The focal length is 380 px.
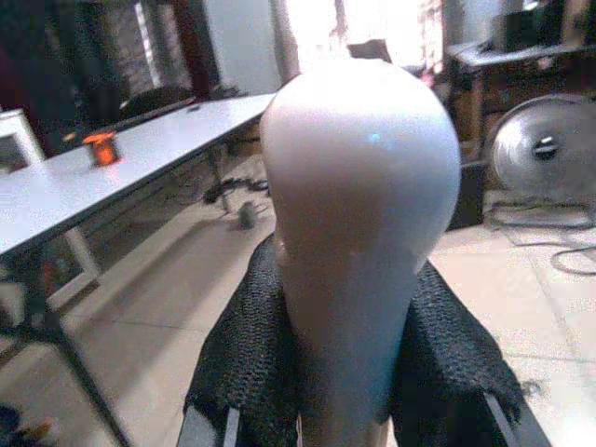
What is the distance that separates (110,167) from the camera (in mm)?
1022

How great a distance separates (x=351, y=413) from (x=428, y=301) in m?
0.03

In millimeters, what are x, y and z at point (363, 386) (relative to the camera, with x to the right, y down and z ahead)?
(11, 28, 64)

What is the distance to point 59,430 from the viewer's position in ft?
3.44

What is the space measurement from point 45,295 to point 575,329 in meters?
1.33

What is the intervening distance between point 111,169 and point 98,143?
9.3cm

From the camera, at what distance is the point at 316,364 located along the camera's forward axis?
63 millimetres

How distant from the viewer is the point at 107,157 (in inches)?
40.93

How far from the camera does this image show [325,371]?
0.06 meters

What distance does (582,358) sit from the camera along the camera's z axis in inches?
39.39

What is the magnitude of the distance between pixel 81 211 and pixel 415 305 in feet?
2.67

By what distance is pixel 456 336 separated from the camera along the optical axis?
61 millimetres

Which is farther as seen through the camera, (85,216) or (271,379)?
(85,216)

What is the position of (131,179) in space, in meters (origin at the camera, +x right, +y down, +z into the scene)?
(-0.389, -0.101, 0.870)

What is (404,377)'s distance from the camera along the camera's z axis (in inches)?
2.62

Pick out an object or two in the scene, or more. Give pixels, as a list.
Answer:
- white rounded broom handle [358,213]

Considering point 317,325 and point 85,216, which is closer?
point 317,325
